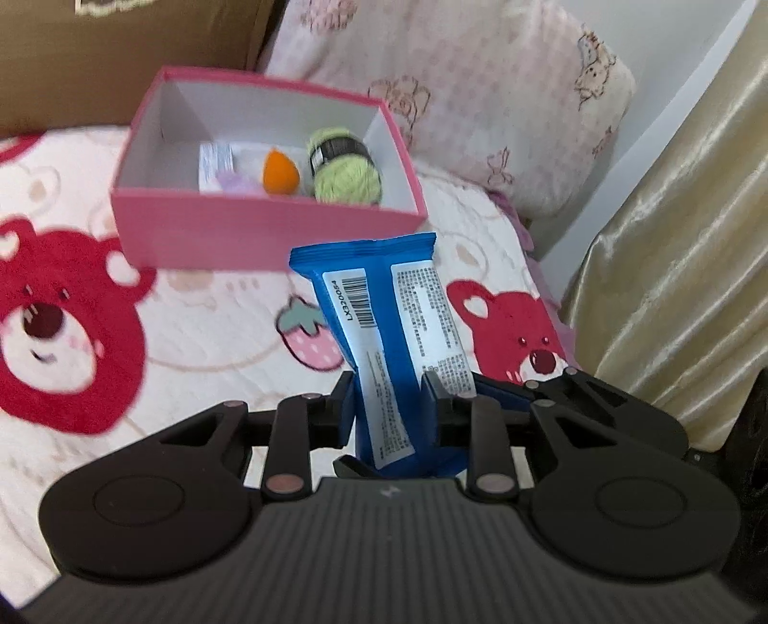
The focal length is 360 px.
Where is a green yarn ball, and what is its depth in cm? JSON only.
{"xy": [346, 168], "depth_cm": 38.4}
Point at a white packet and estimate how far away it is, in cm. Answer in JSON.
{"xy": [216, 166], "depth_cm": 36.5}
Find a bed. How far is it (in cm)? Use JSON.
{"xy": [202, 336], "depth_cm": 29.7}
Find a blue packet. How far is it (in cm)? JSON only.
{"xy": [384, 346], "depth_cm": 15.7}
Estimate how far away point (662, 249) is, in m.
0.600
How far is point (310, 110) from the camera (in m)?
0.410
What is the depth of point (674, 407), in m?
0.531
